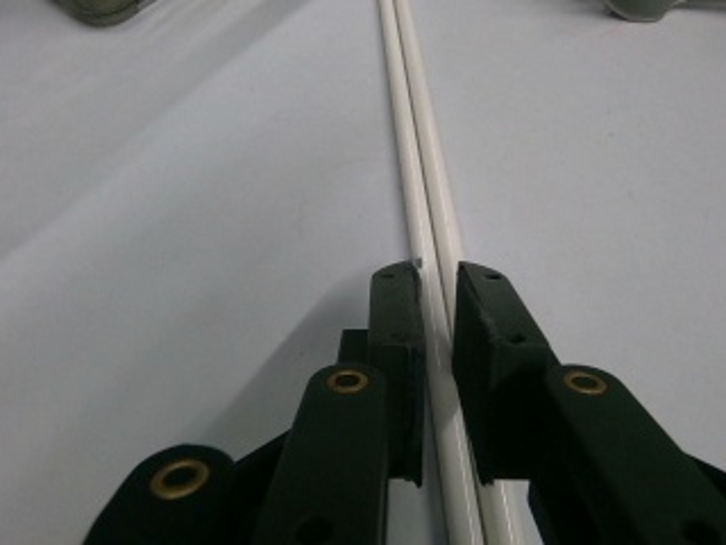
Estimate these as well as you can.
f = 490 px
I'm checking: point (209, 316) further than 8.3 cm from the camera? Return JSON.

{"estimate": true}

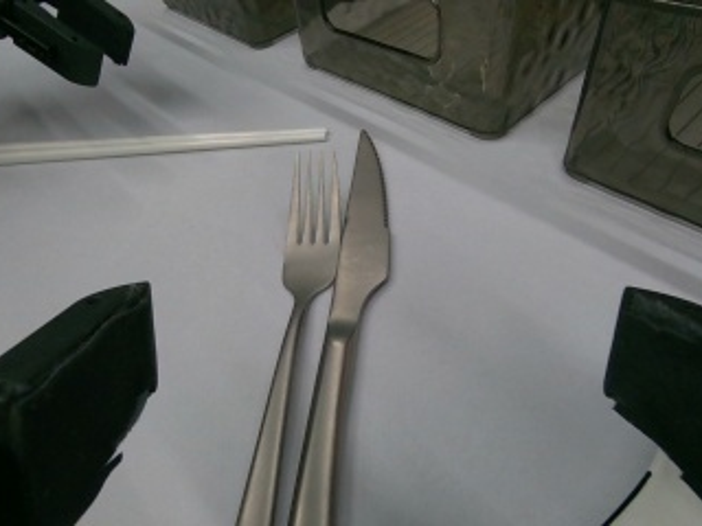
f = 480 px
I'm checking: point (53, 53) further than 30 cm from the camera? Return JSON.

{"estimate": false}

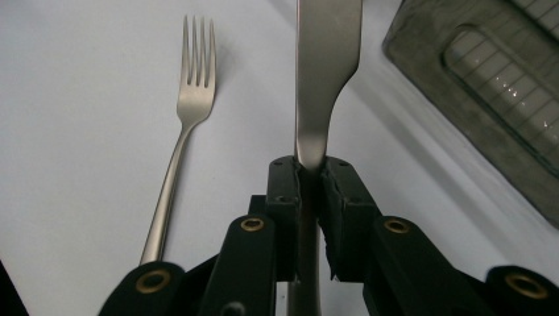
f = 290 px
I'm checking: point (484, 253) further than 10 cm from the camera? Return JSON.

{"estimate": true}

